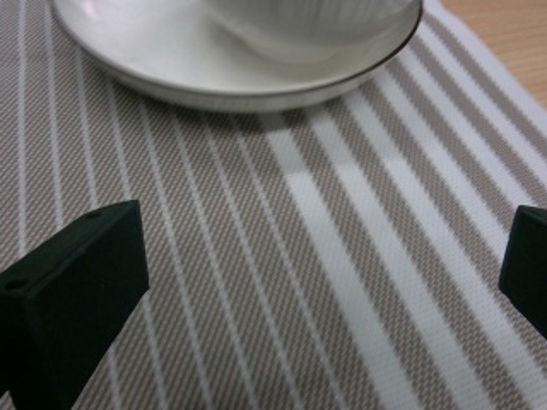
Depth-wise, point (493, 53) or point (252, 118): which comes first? Point (252, 118)
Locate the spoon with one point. No spoon visible
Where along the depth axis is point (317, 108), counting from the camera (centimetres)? About 18.3 cm
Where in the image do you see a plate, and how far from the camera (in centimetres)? (183, 69), 18.6 cm
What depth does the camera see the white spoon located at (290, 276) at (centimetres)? Not visible
